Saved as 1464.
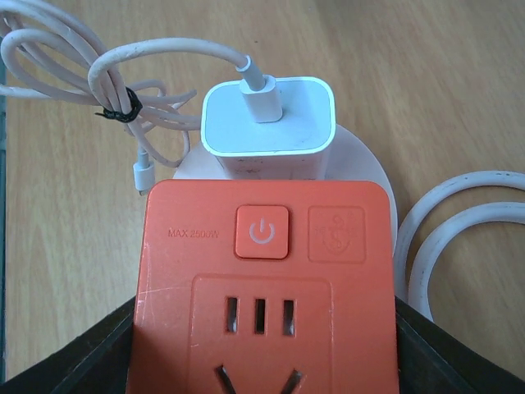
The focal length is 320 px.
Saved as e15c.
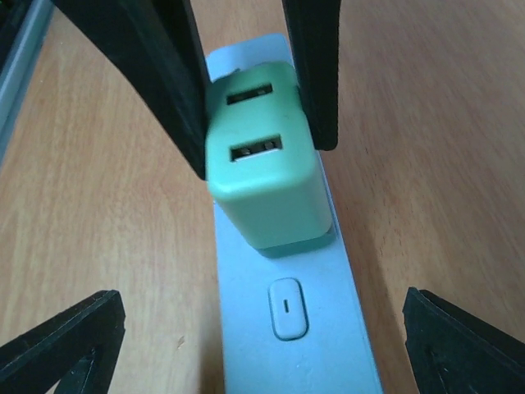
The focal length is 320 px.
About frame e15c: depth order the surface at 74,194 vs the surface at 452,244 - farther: The surface at 74,194.
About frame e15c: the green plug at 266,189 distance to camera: 70 millimetres.
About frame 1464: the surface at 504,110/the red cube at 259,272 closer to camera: The red cube at 259,272.
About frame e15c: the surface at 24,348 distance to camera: 60 millimetres.
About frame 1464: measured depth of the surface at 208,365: 68 millimetres.
